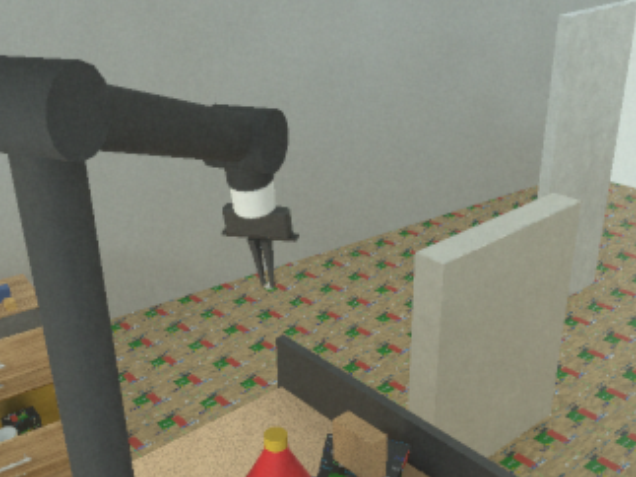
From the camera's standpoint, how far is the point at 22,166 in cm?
71.9

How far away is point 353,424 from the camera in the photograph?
117.8 cm

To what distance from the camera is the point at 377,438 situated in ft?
3.766

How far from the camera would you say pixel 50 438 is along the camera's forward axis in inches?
89.51

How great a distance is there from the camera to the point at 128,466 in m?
0.904

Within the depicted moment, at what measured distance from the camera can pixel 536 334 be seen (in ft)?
8.927

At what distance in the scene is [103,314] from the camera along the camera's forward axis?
0.815 meters

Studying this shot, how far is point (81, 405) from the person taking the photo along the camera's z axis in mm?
831
